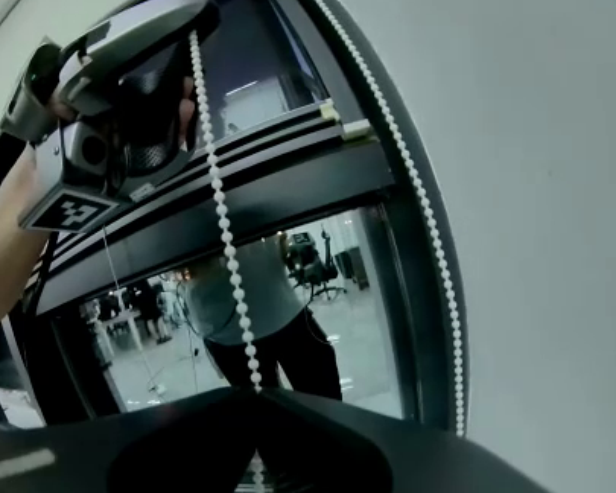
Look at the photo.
the surface at (406, 157) distance to camera (centimeters): 24.9
deeper object, the surface at (66, 189) vs the surface at (447, 350): surface at (447, 350)
far object the surface at (134, 232) vs the surface at (443, 265): surface at (134, 232)
distance camera to the surface at (443, 303) (centimeters): 26.4
the surface at (327, 186) camera range (centimeters): 29.6
distance from the surface at (443, 303) to the surface at (66, 189) (centimeters): 36.4
